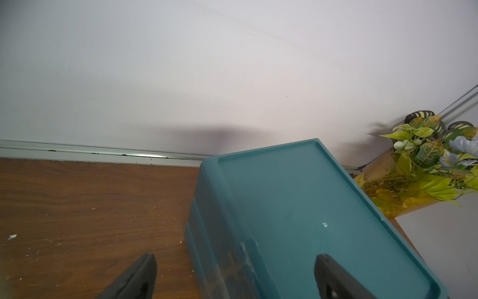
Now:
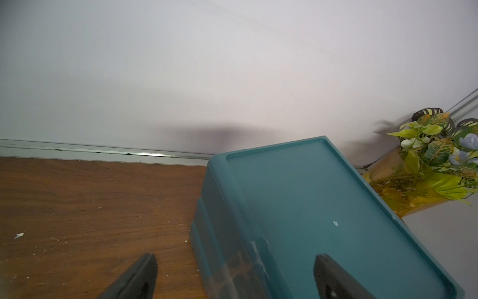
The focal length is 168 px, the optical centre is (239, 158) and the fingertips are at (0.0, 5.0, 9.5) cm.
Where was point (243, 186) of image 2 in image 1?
[233, 188]
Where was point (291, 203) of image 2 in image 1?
[281, 205]
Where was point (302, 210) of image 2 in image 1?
[292, 211]
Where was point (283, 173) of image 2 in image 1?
[274, 175]
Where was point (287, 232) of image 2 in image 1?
[276, 234]
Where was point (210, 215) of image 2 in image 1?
[203, 216]
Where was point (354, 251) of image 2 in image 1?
[342, 252]
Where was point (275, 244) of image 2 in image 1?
[264, 245]
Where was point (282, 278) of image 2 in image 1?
[270, 278]
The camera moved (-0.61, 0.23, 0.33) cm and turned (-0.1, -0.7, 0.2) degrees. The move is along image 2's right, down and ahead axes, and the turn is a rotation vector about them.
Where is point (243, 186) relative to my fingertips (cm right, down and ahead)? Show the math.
Same point in image 1: (233, 188)
Lens distortion: small
With the camera's turn undone = (233, 188) rotated by (0.1, 0.7, -0.2) degrees = (235, 188)
Shift in x = 235 − 243 = -8 px, too small to triangulate
Depth by eye ≈ 15.4 cm
Right of the camera ≈ 0.4 cm
Down from the camera ≈ 2.4 cm
Offset = (right, down, depth) − fingertips = (0.4, 2.4, 15.4) − (0.0, 5.0, 9.5) = (0.4, -2.6, 5.9) cm
Would the fingertips close on that exact spot? no
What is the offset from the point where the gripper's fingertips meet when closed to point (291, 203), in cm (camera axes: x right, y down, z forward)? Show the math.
Same point in image 1: (281, 205)
Lens distortion: small
With the camera's turn undone = (281, 205) rotated by (0.1, 0.7, -0.2) degrees = (283, 205)
Shift in x = 283 − 291 = -8 px, too small to triangulate
Depth by eye ≈ 16.0 cm
Right of the camera ≈ 5.0 cm
Down from the camera ≈ 4.1 cm
Offset = (right, down, depth) − fingertips = (5.0, 4.1, 16.0) − (0.0, 5.0, 9.5) = (5.0, -0.9, 6.5) cm
Would the fingertips close on that exact spot? no
